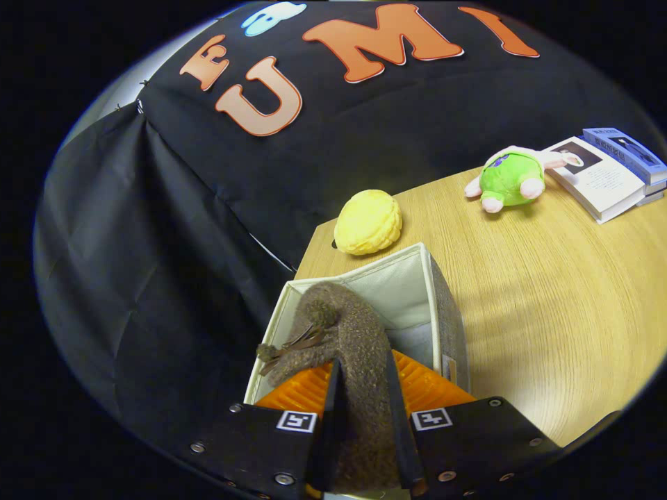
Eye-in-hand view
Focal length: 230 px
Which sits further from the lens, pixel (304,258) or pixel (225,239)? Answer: pixel (225,239)
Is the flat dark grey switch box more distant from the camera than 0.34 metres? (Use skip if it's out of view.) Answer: skip
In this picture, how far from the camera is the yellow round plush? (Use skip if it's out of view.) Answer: 0.451 metres
